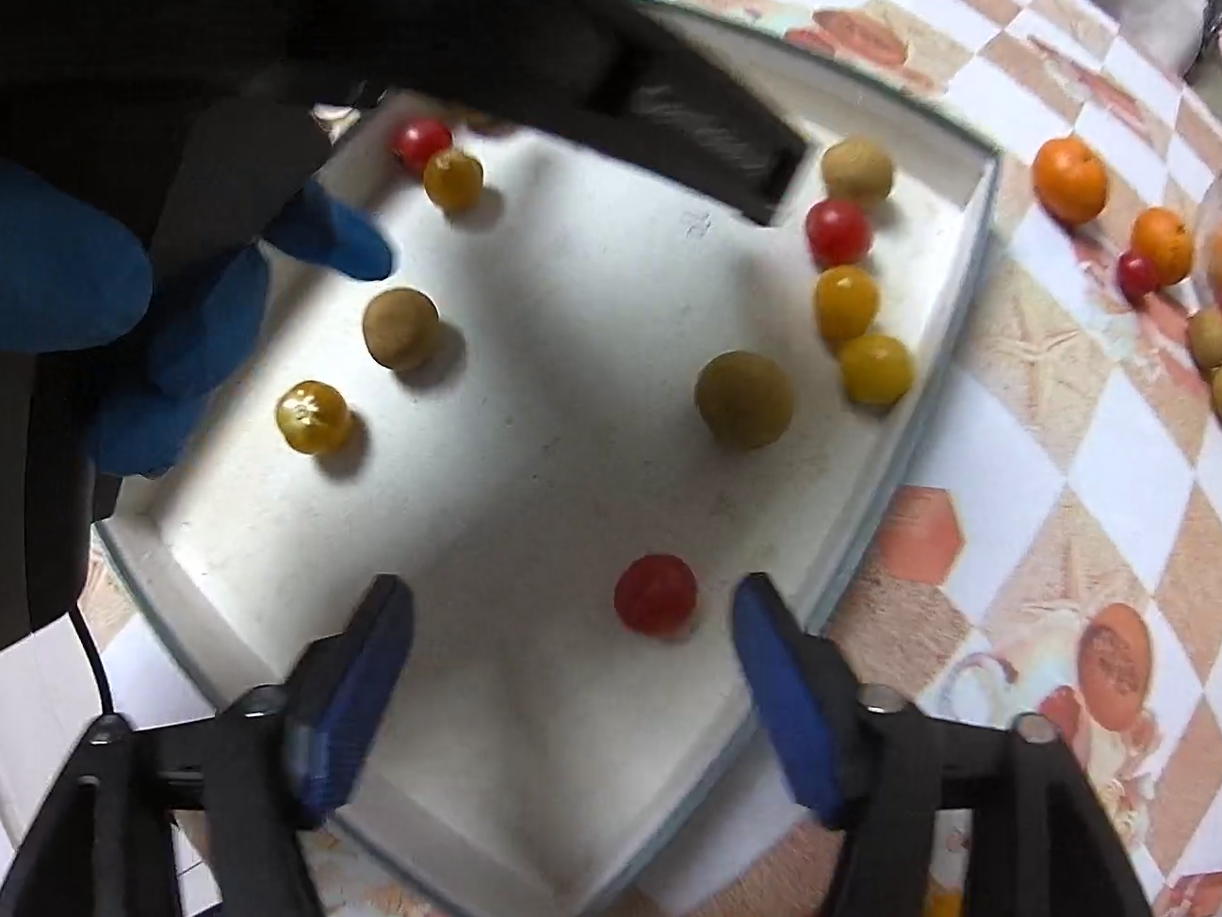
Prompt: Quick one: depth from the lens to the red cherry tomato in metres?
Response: 0.141m.

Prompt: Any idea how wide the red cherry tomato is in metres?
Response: 0.022m.

